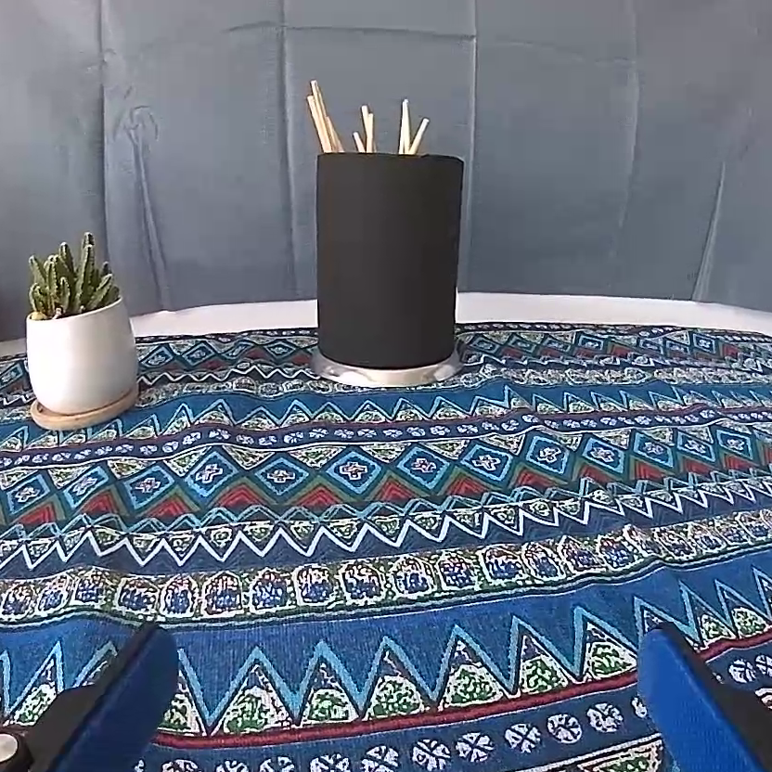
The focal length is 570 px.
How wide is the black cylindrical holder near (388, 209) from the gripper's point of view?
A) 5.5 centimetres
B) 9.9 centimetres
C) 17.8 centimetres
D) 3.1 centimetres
B

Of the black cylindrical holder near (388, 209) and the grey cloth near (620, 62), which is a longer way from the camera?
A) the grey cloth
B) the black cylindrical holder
A

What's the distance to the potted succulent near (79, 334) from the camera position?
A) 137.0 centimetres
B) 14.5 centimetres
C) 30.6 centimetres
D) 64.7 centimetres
C

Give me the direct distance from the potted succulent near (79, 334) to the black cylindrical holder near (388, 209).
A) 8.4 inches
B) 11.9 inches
A

